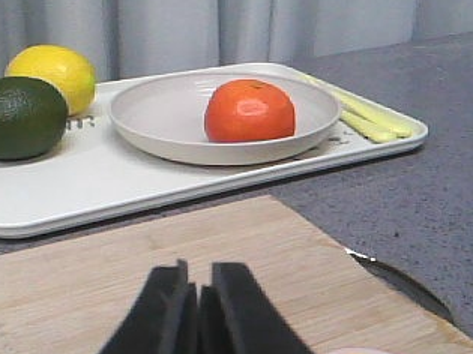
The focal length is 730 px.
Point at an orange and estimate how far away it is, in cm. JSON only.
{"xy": [248, 108], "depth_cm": 54.8}
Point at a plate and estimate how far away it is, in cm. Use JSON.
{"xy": [158, 114], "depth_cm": 68.8}
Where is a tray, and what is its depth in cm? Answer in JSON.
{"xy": [95, 179], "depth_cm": 55.2}
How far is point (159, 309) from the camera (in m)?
0.106
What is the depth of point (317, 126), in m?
0.629
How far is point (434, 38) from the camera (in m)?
0.970
